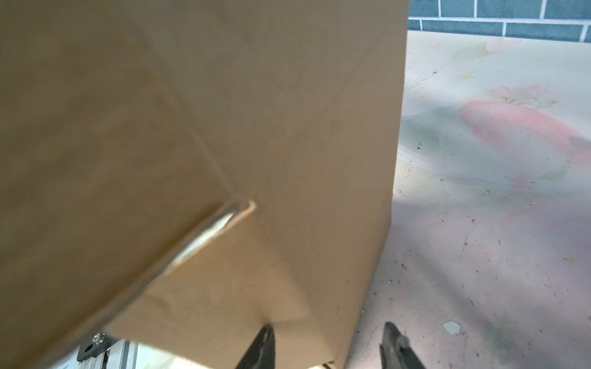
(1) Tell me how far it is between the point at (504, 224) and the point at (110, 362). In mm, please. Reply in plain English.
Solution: Just about 474 millimetres.
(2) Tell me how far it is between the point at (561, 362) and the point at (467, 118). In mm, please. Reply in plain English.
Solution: Just about 275 millimetres.
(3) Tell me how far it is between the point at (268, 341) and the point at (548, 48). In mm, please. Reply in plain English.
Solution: Just about 525 millimetres.
